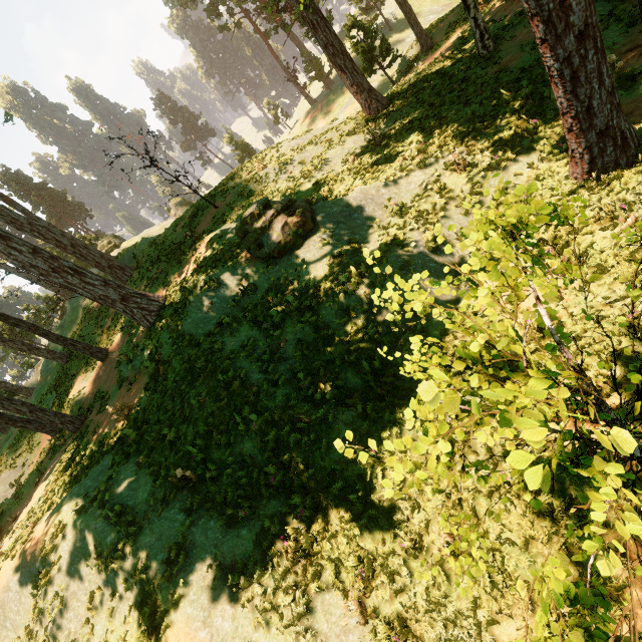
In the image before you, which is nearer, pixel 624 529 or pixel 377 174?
pixel 624 529

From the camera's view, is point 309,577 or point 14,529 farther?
point 14,529

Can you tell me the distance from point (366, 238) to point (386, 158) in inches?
174

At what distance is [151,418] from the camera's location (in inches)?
459

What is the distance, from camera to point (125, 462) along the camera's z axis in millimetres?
10797

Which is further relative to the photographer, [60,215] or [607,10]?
[60,215]

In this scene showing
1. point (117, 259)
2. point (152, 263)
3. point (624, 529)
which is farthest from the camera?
point (117, 259)

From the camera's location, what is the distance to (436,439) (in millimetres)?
2441

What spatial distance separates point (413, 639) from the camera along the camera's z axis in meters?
5.34

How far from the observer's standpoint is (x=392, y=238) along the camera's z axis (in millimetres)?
10570

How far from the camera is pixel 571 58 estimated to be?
619cm

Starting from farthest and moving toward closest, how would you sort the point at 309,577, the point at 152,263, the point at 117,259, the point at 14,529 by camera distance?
the point at 117,259
the point at 152,263
the point at 14,529
the point at 309,577

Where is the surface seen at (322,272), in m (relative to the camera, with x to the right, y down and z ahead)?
(0.05, -1.66, 10.97)

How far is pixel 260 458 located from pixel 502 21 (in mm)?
21242

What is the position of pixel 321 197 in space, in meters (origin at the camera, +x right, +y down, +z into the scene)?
(0.02, -5.36, 13.89)

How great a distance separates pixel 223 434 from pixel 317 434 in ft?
10.3

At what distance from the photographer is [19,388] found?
107ft

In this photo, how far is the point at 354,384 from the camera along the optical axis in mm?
8555

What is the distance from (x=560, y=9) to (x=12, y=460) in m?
38.5

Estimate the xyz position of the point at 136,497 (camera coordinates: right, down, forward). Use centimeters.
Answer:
(-538, 515, 938)

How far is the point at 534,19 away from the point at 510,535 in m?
9.17

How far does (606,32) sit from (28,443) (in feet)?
134

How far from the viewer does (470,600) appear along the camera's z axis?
17.0 feet
